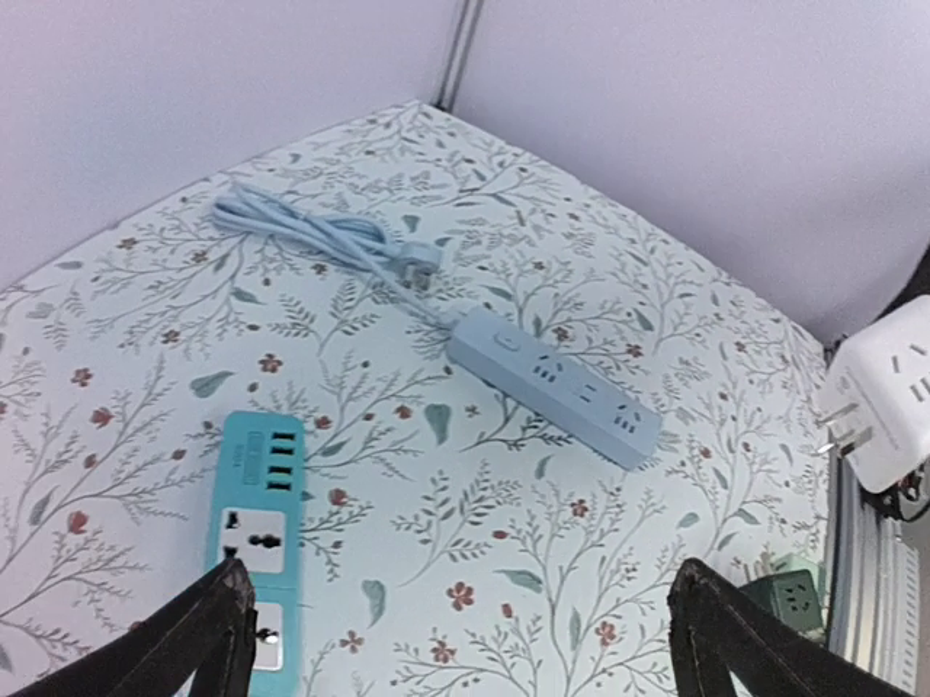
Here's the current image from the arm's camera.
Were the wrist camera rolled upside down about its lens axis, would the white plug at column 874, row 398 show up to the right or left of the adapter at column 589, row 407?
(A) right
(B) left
(B)
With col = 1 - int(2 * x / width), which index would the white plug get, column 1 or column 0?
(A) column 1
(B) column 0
(B)
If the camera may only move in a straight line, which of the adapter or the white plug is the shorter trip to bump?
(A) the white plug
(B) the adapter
(A)
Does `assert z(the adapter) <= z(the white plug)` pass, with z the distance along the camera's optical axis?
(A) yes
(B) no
(B)
